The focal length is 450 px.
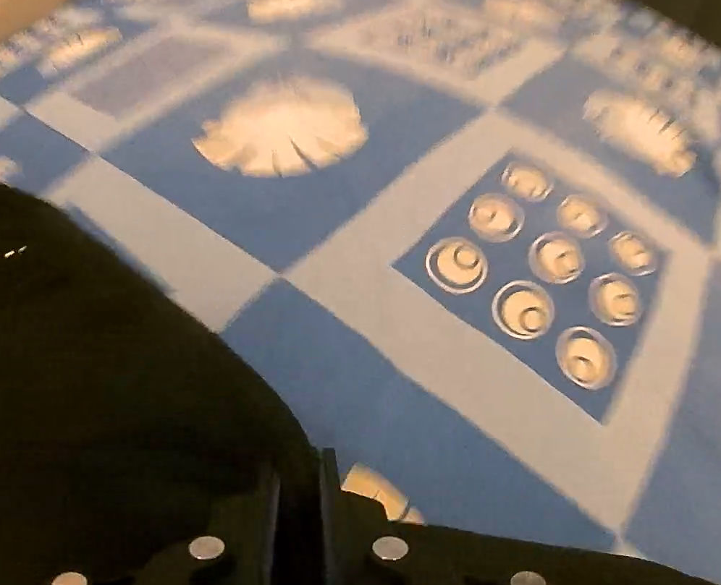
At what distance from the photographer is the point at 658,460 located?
194 mm

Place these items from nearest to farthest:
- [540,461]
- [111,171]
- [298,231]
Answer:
[540,461] → [298,231] → [111,171]

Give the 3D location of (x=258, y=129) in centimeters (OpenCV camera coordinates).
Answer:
(-7.9, -13.5, 34.0)

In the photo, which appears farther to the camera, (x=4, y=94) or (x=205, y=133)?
(x=4, y=94)

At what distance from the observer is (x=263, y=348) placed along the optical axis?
22.3 cm

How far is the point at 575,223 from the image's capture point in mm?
290

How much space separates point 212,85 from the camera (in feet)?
1.28

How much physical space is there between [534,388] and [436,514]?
84 mm

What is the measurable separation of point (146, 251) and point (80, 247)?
0.05 meters

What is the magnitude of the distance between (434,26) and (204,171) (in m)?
0.38

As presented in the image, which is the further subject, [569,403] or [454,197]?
[454,197]

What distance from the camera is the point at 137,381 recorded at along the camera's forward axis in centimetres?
15.3

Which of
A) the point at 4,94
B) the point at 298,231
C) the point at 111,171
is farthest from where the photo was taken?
the point at 4,94

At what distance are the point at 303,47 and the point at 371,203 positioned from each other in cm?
27.0

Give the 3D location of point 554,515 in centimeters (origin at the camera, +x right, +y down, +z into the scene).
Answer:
(9.5, 10.0, 17.8)

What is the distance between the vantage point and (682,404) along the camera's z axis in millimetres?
214

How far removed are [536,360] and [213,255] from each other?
19.5cm

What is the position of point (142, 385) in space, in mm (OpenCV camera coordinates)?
(-82, 34, 151)

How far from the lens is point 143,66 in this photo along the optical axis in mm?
436

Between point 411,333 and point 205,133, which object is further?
point 205,133

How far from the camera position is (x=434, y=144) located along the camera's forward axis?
0.33 meters

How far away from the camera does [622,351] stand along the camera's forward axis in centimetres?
23.2
